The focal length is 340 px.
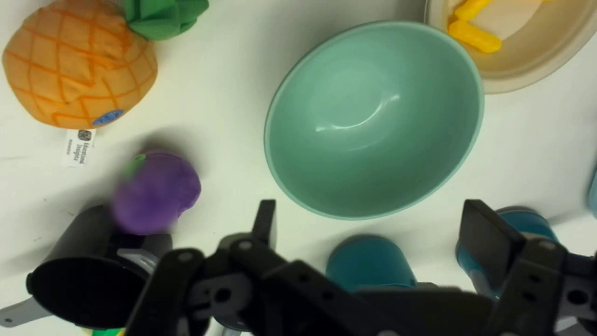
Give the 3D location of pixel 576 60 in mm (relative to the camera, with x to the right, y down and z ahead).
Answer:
(280, -109, 347)

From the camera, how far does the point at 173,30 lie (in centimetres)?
23.7

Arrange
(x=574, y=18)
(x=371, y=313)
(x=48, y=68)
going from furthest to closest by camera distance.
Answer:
(x=574, y=18) → (x=48, y=68) → (x=371, y=313)

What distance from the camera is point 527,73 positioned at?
0.29m

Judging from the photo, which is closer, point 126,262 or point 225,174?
point 126,262

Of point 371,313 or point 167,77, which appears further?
point 167,77

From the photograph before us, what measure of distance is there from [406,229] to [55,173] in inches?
16.34

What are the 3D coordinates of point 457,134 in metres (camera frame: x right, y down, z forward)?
(0.132, -0.028, 0.288)

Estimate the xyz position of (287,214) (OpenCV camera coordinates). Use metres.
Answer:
(-0.016, 0.057, 0.422)

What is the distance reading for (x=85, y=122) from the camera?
0.794 ft

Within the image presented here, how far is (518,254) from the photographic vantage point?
115 mm

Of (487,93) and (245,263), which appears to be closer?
(245,263)

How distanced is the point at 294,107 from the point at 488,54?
0.18 m

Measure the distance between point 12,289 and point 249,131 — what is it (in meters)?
0.37

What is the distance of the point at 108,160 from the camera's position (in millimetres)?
339

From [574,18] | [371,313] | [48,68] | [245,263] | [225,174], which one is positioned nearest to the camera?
[371,313]

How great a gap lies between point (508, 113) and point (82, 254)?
0.44 m

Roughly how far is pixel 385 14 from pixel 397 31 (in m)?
0.06

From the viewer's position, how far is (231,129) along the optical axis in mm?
339

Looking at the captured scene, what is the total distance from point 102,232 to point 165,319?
28.4 cm

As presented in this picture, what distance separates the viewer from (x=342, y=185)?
328 mm

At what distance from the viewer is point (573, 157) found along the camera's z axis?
1.393 feet

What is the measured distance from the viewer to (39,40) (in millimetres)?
214
